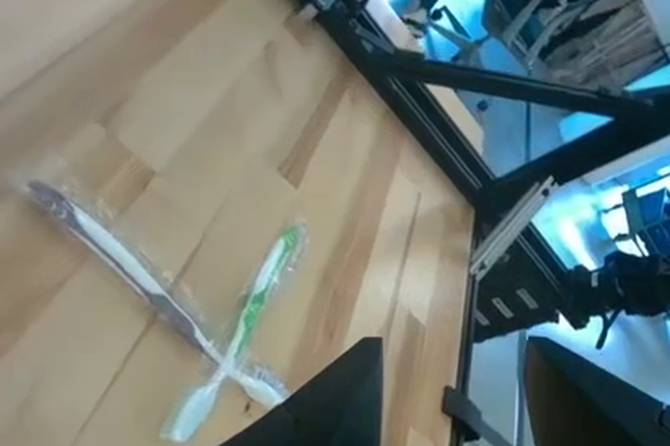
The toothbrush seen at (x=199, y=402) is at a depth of 29.5cm.
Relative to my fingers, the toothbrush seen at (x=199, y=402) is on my left.
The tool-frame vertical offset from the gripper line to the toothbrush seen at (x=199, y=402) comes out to 12.0cm down.
